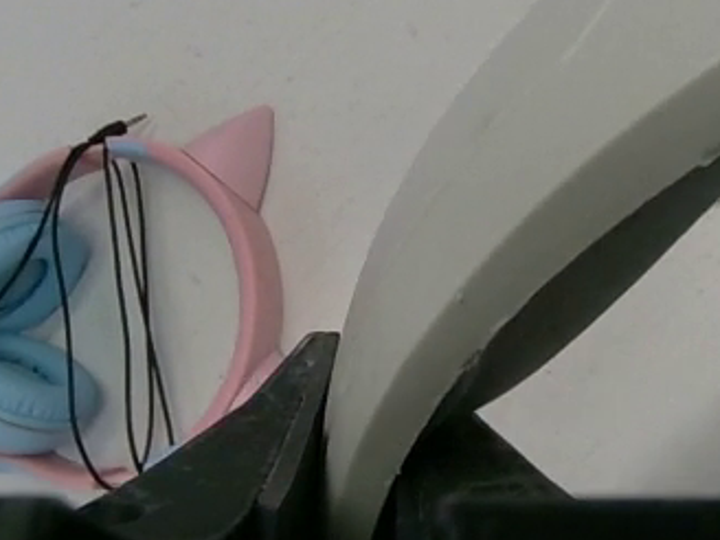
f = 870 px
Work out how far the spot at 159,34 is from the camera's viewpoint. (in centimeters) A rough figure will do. 48 centimeters or so.
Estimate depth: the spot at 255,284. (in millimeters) The spot at 255,284 sits about 400 millimeters away.
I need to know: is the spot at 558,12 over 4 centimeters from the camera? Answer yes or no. Yes
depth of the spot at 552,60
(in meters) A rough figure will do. Approximately 0.08 meters.
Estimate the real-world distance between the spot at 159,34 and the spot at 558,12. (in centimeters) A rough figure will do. Looks like 42 centimeters.
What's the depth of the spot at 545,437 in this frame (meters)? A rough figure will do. Maybe 0.35 meters.
